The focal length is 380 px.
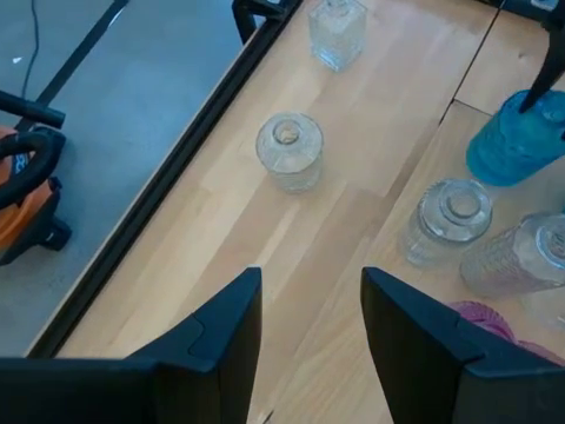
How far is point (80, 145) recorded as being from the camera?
1534 millimetres

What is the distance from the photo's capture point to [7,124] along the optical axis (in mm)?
1448

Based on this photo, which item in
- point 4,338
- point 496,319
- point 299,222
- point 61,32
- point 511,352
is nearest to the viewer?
point 511,352

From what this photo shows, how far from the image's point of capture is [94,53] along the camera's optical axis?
166.9 centimetres

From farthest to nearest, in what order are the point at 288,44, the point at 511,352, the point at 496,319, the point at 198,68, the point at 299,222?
the point at 198,68 > the point at 288,44 > the point at 299,222 > the point at 496,319 > the point at 511,352

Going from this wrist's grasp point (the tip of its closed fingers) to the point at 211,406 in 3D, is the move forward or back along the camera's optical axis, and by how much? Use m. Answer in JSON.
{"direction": "back", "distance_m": 0.057}

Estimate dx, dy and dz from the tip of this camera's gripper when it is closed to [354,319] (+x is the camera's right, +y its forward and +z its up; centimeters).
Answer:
(6.4, 26.9, -8.7)

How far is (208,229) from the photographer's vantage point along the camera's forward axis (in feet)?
1.536

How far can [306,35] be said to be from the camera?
0.536 meters

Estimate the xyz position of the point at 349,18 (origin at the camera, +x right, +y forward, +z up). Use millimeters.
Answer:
(78, 453, 229)

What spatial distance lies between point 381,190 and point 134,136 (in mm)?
1305

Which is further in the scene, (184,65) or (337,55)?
(184,65)

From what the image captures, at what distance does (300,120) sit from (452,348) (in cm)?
35.5

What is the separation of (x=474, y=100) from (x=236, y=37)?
133.4 centimetres

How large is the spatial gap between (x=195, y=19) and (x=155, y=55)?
0.782 feet

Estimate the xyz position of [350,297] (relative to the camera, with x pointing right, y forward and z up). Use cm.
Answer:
(6.8, 38.6, -8.6)

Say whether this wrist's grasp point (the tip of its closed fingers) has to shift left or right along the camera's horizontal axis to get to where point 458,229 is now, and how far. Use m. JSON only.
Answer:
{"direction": "right", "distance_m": 0.115}

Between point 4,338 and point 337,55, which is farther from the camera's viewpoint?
point 4,338

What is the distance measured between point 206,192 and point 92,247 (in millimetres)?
1093

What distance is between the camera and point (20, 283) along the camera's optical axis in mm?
1370

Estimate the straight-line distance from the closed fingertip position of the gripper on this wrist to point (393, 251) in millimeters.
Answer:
305

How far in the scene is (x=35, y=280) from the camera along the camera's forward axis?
1366mm

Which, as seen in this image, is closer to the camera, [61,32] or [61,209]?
[61,209]

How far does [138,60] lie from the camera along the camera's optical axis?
162.7cm

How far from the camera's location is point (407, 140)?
47.2cm

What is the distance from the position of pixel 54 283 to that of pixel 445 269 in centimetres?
140.0

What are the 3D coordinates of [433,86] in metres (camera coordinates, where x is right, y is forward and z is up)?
(0.193, 0.489, 0.160)
